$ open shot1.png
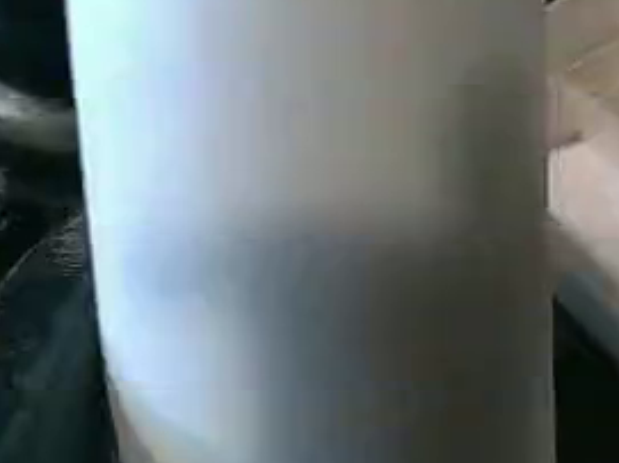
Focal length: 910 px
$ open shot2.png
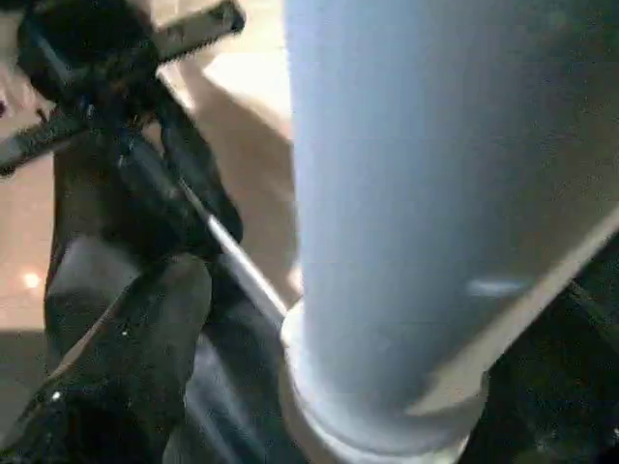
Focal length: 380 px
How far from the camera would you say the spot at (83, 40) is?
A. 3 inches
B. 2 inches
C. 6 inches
C
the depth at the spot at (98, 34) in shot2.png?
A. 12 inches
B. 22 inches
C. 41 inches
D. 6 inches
D
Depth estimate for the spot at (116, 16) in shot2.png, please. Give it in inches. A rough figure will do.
7 inches.
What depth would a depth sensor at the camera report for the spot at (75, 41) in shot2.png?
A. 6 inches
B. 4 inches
A
